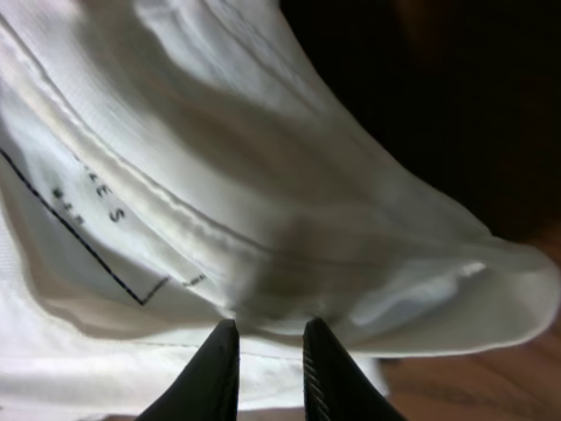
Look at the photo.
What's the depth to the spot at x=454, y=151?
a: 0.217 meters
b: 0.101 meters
b: 0.101 meters
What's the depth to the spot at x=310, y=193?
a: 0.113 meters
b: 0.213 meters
a: 0.113 meters
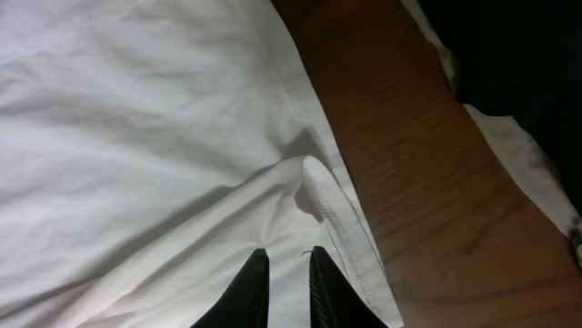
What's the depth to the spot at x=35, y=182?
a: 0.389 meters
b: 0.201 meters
b: 0.201 meters
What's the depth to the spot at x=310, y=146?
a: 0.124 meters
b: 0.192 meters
b: 0.192 meters
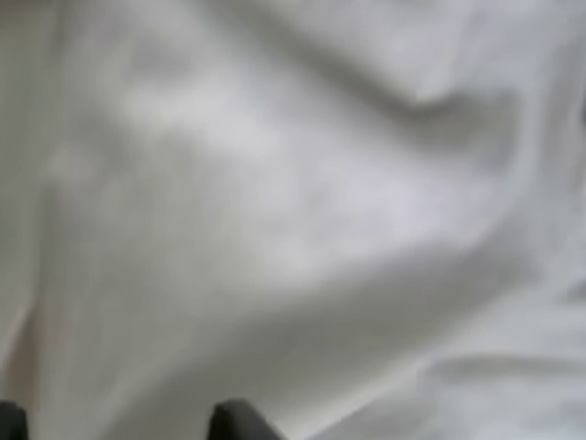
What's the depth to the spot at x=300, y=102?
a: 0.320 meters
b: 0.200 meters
b: 0.200 meters
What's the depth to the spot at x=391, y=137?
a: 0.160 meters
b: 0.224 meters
b: 0.224 meters
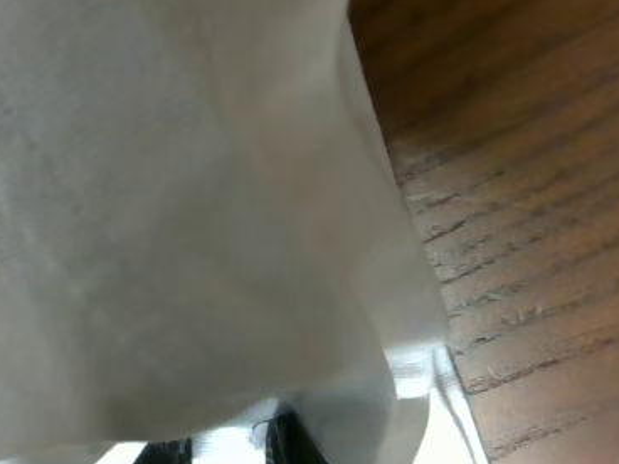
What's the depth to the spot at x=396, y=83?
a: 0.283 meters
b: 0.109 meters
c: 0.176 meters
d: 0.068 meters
d: 0.068 meters
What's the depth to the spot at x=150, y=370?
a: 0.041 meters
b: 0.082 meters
b: 0.082 meters
